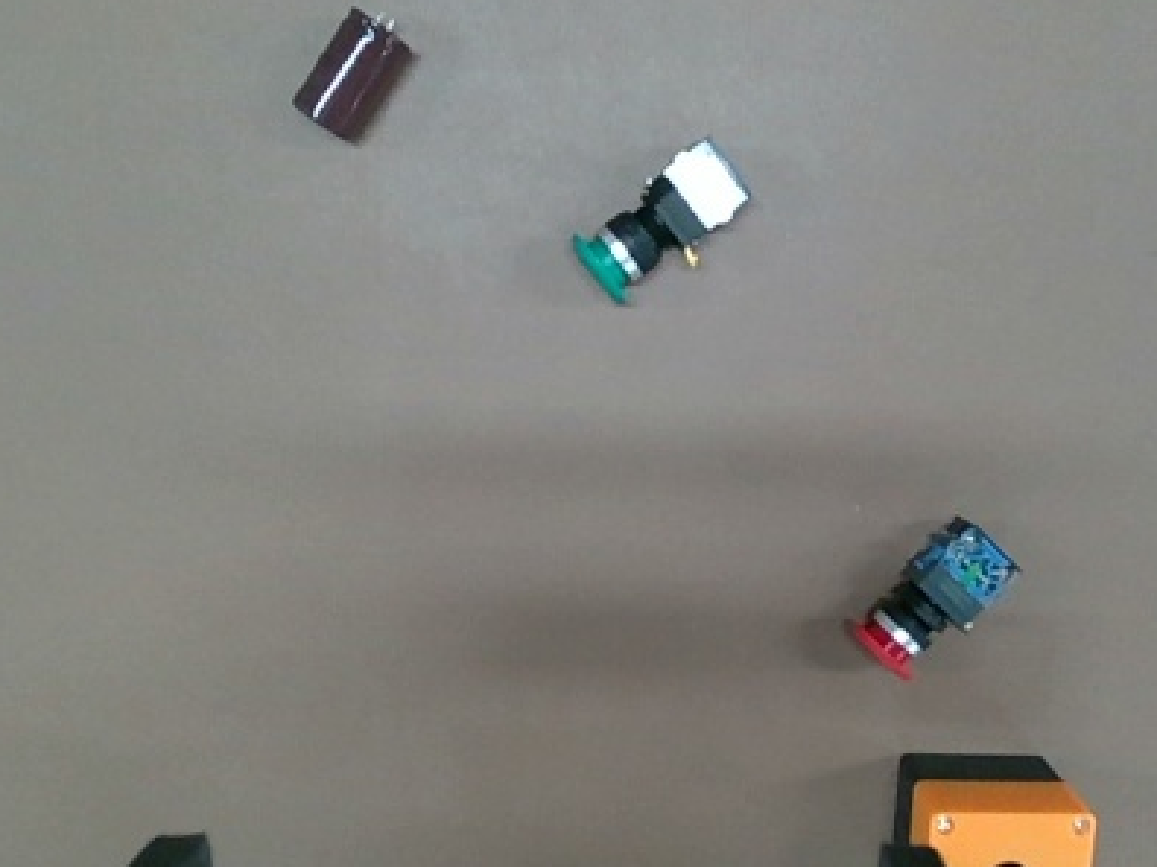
| the dark cylinder at pixel (354, 68)_width (inches) | 1.2 |
| the dark cylinder at pixel (354, 68) tip-to-tip length (inches) | 2.1 |
| direct distance the green-capped button at pixel (658, 229)–the dark cylinder at pixel (354, 68) (inches) | 5.9 |
| the orange box at pixel (1003, 853) depth (inches) | 20.8 |
| measured depth of the red-capped button at pixel (927, 599) (inches) | 21.4 |
